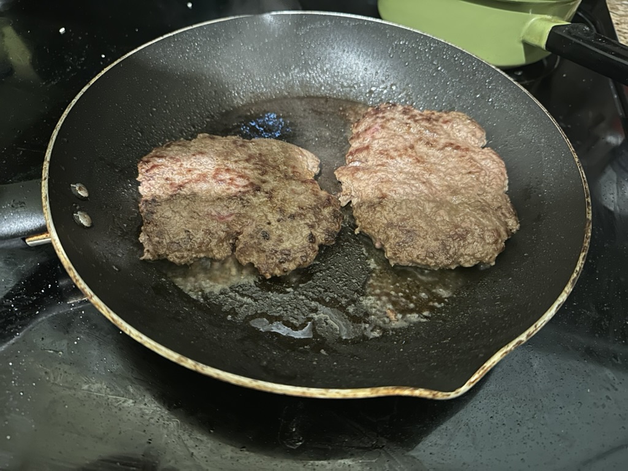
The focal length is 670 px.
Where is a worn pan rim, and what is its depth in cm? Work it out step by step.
Location: (294, 388)
Endpoints: (45, 218), (557, 309)
Apparent span = sqrt((557 - 45)^2 + (309 - 218)^2) = 520 px
Real span ≈ 24.8 cm
Distance = focal length * real span / apparent span = 670 * 24.8 / 520 = 32.0 cm
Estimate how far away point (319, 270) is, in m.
0.392
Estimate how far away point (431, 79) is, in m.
0.481
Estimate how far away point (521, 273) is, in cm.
38.3
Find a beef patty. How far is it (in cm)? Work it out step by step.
Location: (235, 204)
Endpoints: (139, 191), (341, 215)
Apparent span = sqrt((341 - 139)^2 + (215 - 191)^2) = 203 px
Real span ≈ 12.0 cm
Distance = focal length * real span / apparent span = 670 * 12.0 / 203 = 39.6 cm
